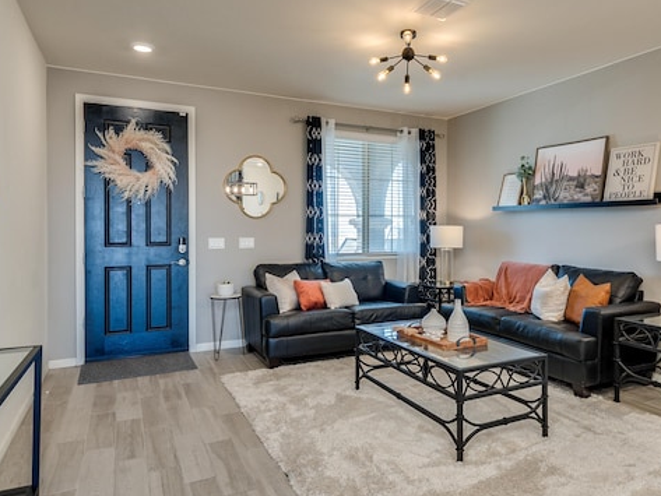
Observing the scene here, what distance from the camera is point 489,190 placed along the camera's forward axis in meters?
5.56

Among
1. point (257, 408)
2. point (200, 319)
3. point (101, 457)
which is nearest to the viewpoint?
point (101, 457)

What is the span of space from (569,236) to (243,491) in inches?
147

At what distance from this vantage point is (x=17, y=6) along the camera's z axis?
326 centimetres

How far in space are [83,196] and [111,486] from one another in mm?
3008

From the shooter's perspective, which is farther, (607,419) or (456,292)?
(456,292)

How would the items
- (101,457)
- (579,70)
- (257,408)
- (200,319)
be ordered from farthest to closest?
(200,319) > (579,70) > (257,408) > (101,457)

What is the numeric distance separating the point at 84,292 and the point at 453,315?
3.49 metres

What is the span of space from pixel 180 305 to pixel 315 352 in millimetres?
1530

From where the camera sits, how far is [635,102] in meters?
3.89

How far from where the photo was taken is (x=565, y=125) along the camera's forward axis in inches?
179

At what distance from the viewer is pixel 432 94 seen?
513 cm

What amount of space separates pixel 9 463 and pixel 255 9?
3037 millimetres

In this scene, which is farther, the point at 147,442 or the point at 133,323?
the point at 133,323

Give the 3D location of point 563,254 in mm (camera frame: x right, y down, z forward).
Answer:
(2316, 68, 4628)

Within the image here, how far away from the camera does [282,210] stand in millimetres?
5424

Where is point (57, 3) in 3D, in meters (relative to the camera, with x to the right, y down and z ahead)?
(-1.76, -1.59, 3.25)

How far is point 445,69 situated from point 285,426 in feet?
10.7

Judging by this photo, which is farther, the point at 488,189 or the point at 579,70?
the point at 488,189

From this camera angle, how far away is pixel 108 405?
141 inches

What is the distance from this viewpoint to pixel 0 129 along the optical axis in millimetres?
2824

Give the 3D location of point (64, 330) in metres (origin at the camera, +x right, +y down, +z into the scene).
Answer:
(-2.43, 0.75, 4.67)

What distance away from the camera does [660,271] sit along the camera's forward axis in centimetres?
372
